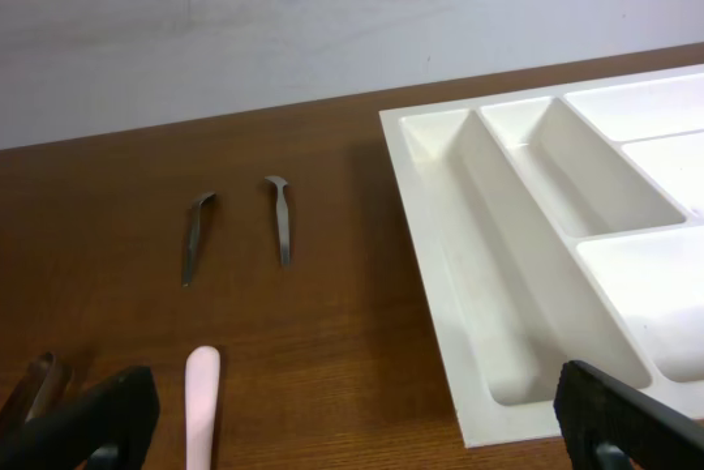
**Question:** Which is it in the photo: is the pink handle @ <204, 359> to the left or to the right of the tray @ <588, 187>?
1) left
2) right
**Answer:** 1

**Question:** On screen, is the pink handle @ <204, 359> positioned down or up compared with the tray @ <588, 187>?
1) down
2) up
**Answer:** 1

